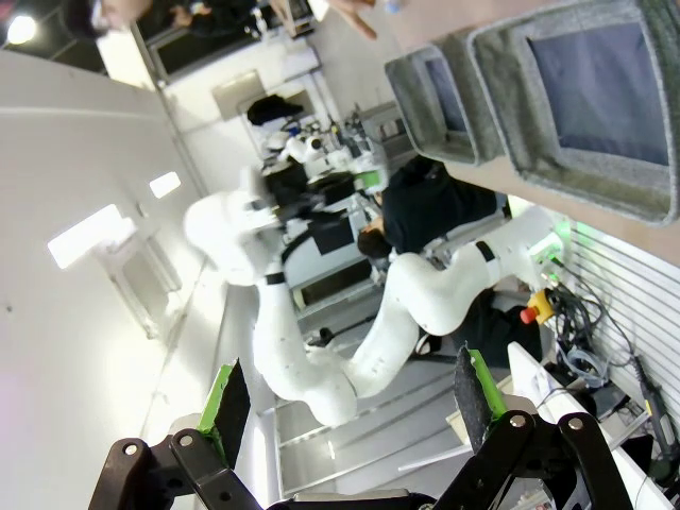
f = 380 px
1. Compute the depth of the spot at <608, 394> in camera coordinates. Give it in m.
About 0.79 meters.
2. What's the spatial distance between the spot at <98, 190> and the spot at <376, 441>, in m?
It's about 3.46 meters.
3. Which of the two, the spot at <98, 190> or the spot at <613, 291>, is further from the camera?
Looks like the spot at <98, 190>.
4. Of the spot at <254, 456> and the spot at <376, 441>, which sits deeper in the scene?
The spot at <376, 441>, I'd say.
5. If you measured straight from the spot at <608, 394> to the spot at <247, 134> with a ruler, what would you get, in m?
Roughly 5.89 meters.
